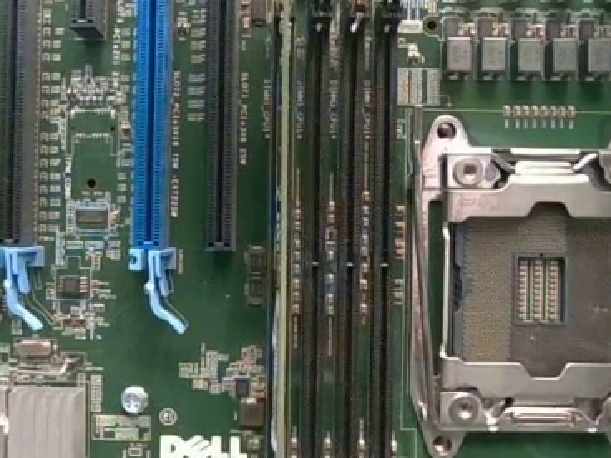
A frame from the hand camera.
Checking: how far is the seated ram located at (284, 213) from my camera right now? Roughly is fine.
The depth is 19 centimetres.

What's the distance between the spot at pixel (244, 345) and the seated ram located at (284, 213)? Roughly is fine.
Roughly 4 centimetres.

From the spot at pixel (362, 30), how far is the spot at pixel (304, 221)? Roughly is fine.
My estimate is 6 centimetres.

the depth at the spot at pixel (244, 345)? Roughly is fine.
I'd estimate 20 centimetres.

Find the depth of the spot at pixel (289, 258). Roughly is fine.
19 centimetres from the camera.

